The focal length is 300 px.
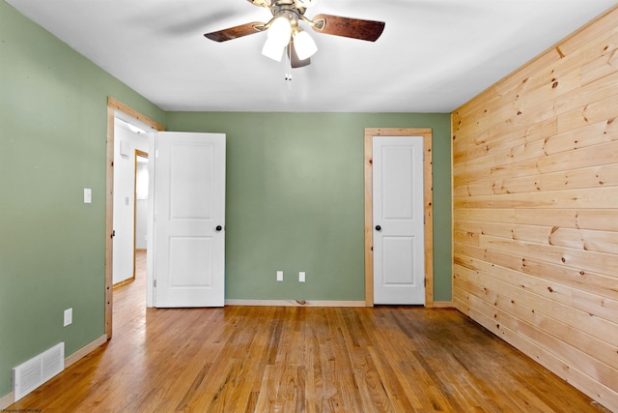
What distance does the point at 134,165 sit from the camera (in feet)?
16.3

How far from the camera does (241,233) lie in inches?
147

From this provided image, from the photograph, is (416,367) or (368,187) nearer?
(416,367)

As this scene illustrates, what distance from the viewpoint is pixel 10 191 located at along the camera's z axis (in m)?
1.81

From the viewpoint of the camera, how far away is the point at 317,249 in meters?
3.73

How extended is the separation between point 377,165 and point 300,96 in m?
1.26

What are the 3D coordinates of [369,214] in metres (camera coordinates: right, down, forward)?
(0.74, 0.10, 3.69)

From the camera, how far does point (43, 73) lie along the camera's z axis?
2.05 m

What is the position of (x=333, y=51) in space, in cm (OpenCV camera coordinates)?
(19, -119, 230)

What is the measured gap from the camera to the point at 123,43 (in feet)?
7.22

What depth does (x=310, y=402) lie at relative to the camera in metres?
1.84

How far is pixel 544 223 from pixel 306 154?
247 centimetres

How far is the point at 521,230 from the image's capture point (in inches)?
98.2

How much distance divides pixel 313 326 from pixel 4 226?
98.2 inches

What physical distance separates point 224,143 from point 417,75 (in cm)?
221

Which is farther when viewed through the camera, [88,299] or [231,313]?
[231,313]

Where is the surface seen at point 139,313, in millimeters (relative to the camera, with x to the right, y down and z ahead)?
(-1911, 1208, 3375)

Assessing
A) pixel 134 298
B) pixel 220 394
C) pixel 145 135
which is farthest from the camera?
pixel 145 135

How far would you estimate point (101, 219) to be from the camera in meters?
2.60

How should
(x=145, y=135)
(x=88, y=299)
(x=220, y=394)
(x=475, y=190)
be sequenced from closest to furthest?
(x=220, y=394)
(x=88, y=299)
(x=475, y=190)
(x=145, y=135)

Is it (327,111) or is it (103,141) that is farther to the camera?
(327,111)

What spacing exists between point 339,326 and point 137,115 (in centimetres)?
301

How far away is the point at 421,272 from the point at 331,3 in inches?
120
